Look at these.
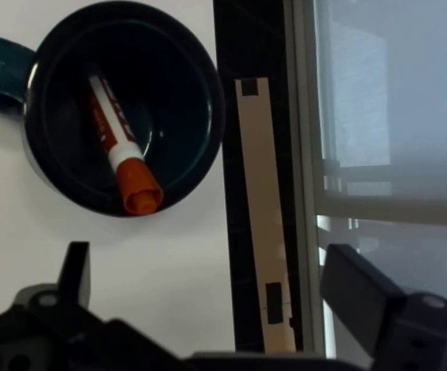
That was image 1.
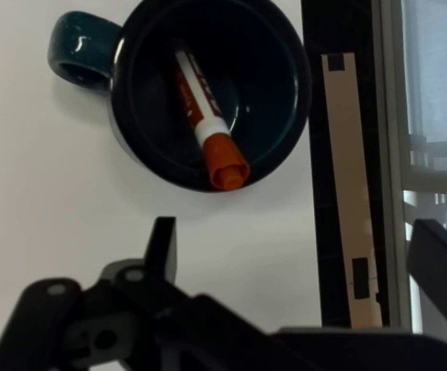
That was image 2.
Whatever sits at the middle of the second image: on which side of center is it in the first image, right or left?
Left.

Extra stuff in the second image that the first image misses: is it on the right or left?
Left.

